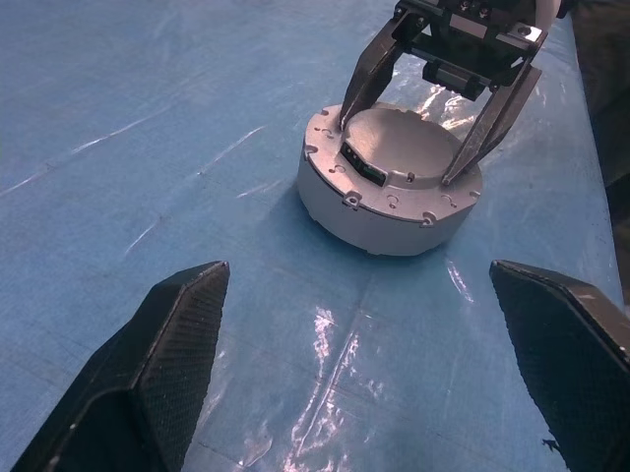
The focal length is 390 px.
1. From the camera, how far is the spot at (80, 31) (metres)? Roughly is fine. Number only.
0.30
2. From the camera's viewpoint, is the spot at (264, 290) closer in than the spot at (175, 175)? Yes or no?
Yes.
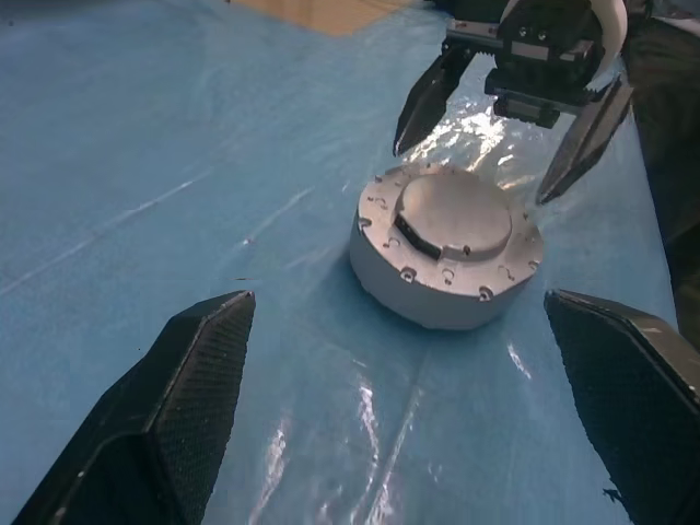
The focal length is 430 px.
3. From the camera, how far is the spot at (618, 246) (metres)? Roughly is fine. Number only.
0.30
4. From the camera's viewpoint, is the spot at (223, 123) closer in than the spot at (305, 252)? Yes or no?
No.
